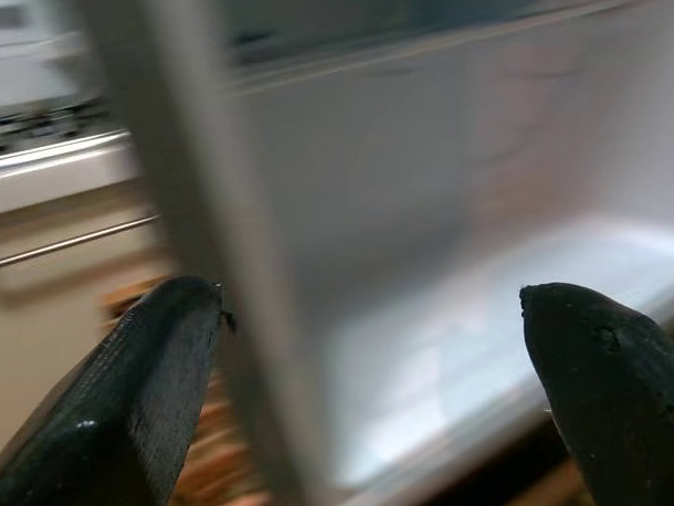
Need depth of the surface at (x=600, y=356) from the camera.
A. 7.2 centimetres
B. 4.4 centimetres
A. 7.2 centimetres
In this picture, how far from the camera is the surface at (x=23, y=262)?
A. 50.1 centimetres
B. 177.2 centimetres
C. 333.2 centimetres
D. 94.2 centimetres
A. 50.1 centimetres
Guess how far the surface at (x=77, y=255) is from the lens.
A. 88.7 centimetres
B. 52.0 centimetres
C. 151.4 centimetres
B. 52.0 centimetres
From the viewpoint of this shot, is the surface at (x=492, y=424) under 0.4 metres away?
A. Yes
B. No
A. Yes
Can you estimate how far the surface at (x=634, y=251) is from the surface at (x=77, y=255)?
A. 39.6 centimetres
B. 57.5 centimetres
B. 57.5 centimetres
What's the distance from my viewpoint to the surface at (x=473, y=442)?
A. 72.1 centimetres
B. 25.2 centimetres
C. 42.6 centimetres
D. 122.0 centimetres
B. 25.2 centimetres
